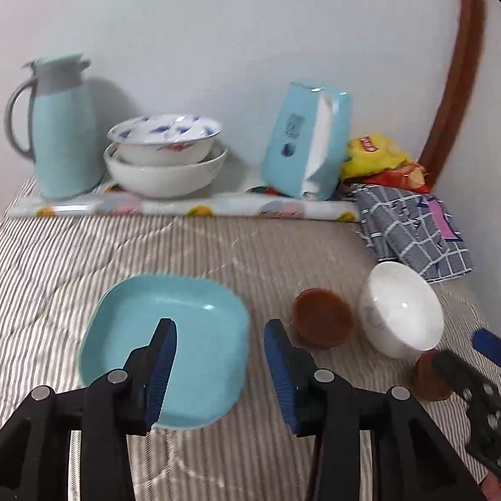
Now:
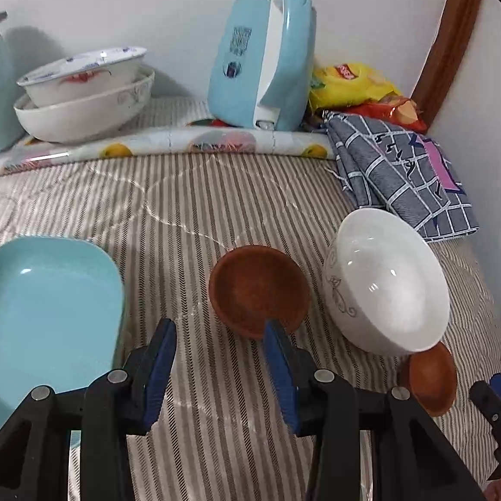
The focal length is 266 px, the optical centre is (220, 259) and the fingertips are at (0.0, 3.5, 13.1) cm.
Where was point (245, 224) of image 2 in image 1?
[303, 274]
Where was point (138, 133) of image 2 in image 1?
[215, 197]
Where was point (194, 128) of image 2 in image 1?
[256, 196]
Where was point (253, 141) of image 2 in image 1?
[303, 209]
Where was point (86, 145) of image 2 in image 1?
[173, 203]
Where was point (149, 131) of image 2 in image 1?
[224, 196]
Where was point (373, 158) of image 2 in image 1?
[389, 222]
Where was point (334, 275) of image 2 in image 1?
[365, 309]
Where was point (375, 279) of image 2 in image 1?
[392, 311]
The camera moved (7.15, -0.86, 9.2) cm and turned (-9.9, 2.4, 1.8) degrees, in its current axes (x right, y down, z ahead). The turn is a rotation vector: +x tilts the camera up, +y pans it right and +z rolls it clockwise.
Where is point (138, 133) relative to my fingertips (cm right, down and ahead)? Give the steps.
Match in image 1: (215, 197)
Lens distortion: too large to triangulate
Depth ≈ 27.8 cm
Right of the camera ≈ -9.6 cm
Down from the camera ≈ -14.9 cm
From the fingertips = (right, down, depth) - fingertips = (-9.6, -14.9, 27.8) - (0.0, 3.5, 13.1) = (-9.6, -18.4, 14.7) cm
Is that point where the fingertips would close? no
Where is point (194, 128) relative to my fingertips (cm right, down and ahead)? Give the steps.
Match in image 1: (256, 196)
Lens distortion: too large to triangulate
Depth ≈ 28.5 cm
Right of the camera ≈ -3.1 cm
Down from the camera ≈ -15.4 cm
From the fingertips = (right, down, depth) - fingertips = (-3.1, -15.4, 28.5) - (0.0, 3.5, 13.1) = (-3.1, -18.9, 15.4) cm
Is that point where the fingertips would close? no
